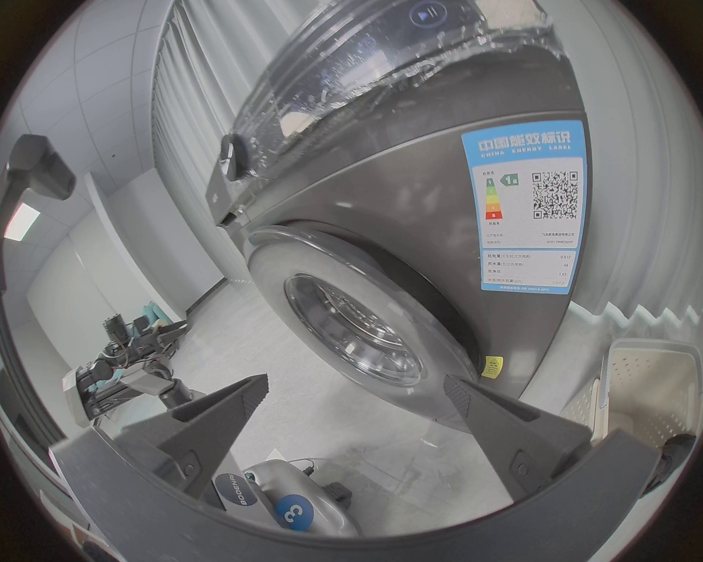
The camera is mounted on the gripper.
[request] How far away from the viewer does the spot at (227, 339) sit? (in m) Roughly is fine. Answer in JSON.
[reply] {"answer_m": 1.53}
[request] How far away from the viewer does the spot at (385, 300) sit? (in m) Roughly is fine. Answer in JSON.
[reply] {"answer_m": 0.14}
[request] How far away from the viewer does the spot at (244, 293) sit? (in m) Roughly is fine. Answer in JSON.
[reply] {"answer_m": 2.31}
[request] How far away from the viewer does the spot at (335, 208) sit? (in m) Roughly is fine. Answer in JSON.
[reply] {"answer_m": 0.16}
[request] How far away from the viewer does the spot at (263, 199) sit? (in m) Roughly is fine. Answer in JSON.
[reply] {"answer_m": 0.21}
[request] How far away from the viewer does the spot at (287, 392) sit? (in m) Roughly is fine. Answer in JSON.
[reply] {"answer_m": 0.83}
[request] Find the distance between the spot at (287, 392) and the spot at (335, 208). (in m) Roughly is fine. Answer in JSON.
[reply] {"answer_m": 0.96}
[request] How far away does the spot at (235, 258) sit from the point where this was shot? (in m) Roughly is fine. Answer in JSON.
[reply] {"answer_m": 2.21}
